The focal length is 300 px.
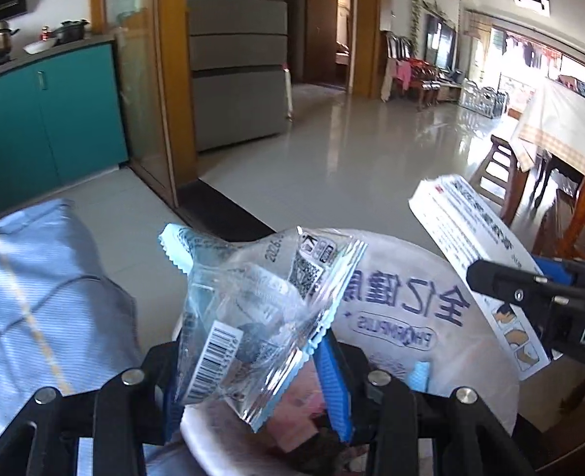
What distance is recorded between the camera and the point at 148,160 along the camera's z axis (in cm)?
129.0

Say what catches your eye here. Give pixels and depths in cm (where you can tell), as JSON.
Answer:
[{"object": "white bag-lined trash bin", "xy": [439, 318], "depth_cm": 29.1}, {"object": "box", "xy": [469, 249], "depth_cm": 15.3}, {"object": "clear plastic wrapper", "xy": [257, 313]}]

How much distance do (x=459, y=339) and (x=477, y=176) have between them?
132.3 cm

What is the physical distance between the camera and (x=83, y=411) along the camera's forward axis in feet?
0.187

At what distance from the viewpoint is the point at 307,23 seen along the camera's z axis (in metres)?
3.818

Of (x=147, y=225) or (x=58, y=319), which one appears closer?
(x=58, y=319)

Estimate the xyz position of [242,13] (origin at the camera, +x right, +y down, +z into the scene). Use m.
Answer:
(-0.238, -1.284, 1.365)

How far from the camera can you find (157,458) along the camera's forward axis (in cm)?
12.0

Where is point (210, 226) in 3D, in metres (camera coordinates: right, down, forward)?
(-0.310, -0.046, 1.126)

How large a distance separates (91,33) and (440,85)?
4.446 meters

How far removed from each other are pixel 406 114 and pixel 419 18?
2.250 metres

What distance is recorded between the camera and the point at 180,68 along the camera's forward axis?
1.063 m

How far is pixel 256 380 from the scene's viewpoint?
0.100 meters

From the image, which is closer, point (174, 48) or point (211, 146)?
point (174, 48)

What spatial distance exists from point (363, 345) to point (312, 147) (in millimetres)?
1734

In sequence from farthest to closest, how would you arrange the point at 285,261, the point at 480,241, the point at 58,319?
the point at 58,319 → the point at 480,241 → the point at 285,261

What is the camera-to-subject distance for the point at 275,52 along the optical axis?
5.471ft

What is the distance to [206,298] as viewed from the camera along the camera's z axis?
94mm
